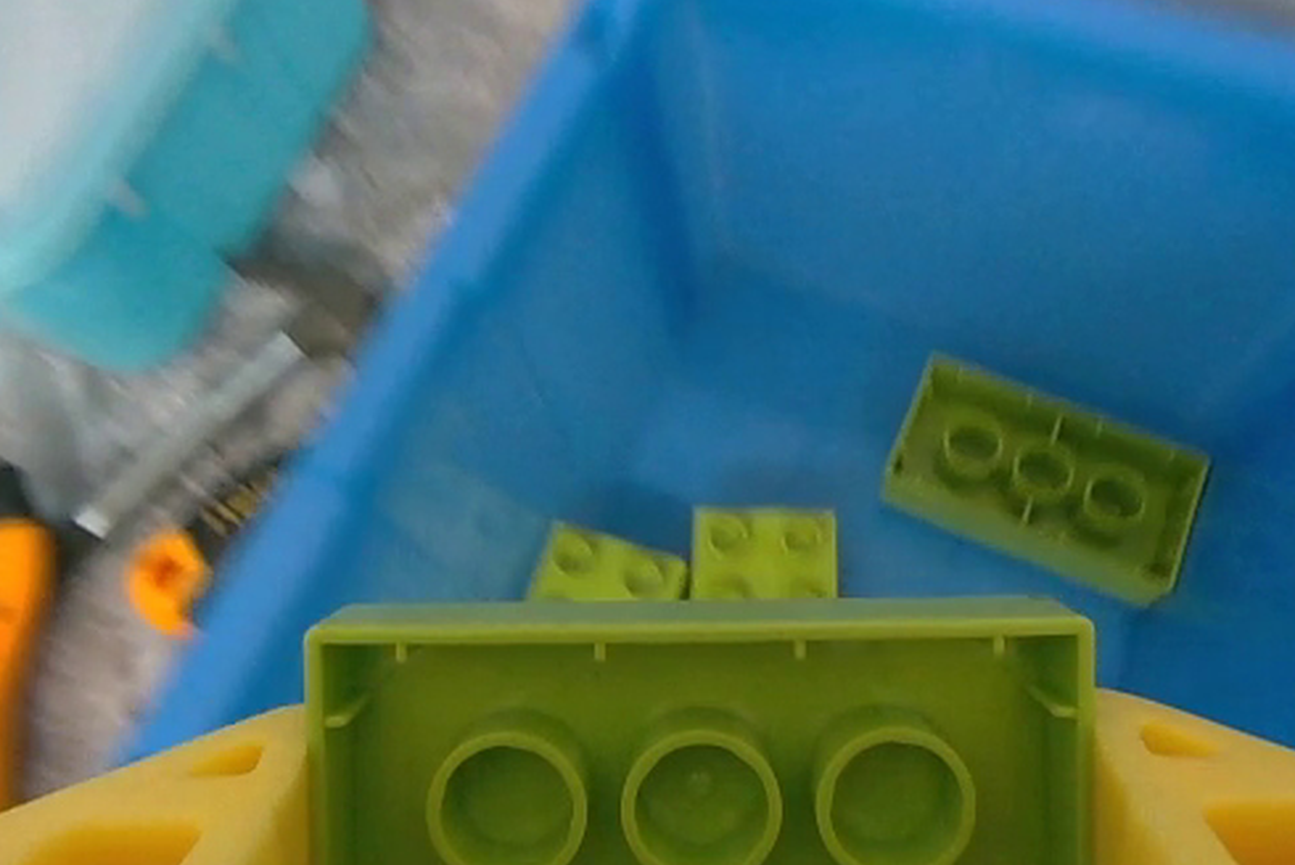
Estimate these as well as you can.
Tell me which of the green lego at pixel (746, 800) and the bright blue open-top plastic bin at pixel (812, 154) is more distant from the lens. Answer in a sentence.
Of the pair the green lego at pixel (746, 800) and the bright blue open-top plastic bin at pixel (812, 154), the one farther out is the bright blue open-top plastic bin.

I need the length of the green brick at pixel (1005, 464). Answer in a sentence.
From one end to the other, the green brick at pixel (1005, 464) is roughly 6.3 centimeters.

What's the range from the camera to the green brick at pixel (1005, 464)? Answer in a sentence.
Along the camera's viewing axis, the green brick at pixel (1005, 464) is 23.3 centimeters out.

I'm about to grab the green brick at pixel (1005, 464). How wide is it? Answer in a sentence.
The green brick at pixel (1005, 464) measures 3.5 centimeters across.

